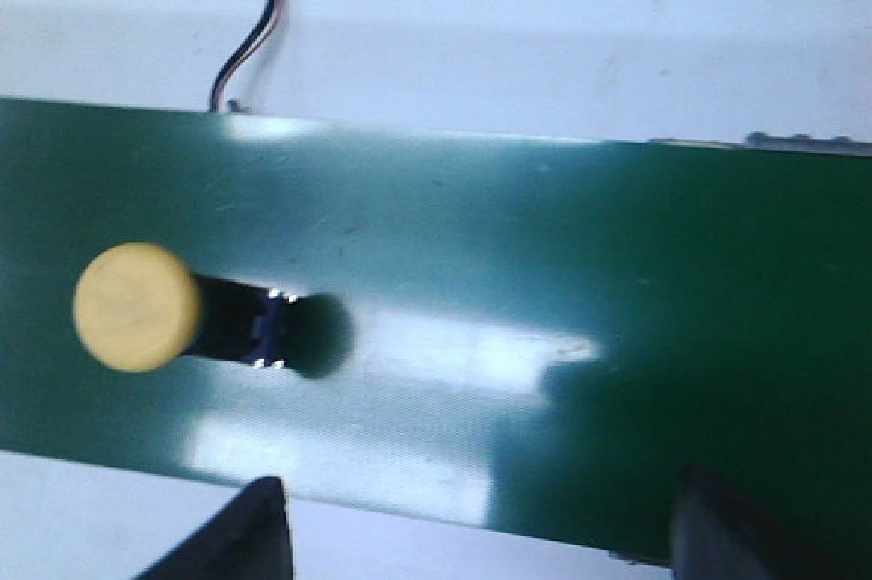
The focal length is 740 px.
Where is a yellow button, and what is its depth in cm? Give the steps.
Location: (138, 305)
Endpoints: (116, 246), (157, 368)
Span in the image = sqrt((157 - 116)**2 + (368 - 246)**2) = 129 px
Real span ~ 2.9 cm
Depth = focal length * real span / span in the image = 740 * 2.9 / 129 = 16.6 cm
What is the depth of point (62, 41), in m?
0.385
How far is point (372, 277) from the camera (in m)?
0.279
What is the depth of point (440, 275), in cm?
27.5
